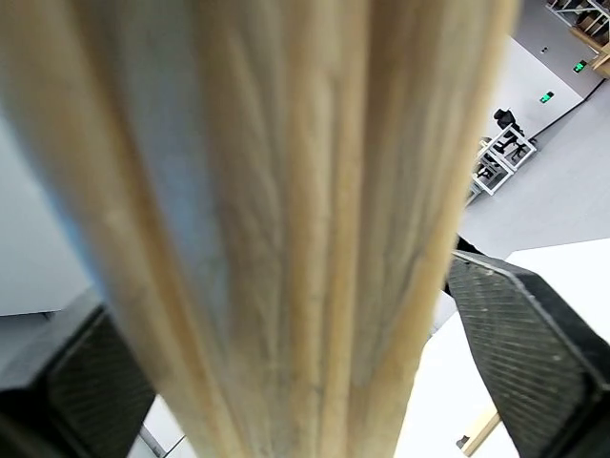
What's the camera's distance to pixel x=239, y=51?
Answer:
4.5 centimetres
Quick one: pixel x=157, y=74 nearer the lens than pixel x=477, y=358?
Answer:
Yes
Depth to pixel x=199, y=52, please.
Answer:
4.5 centimetres
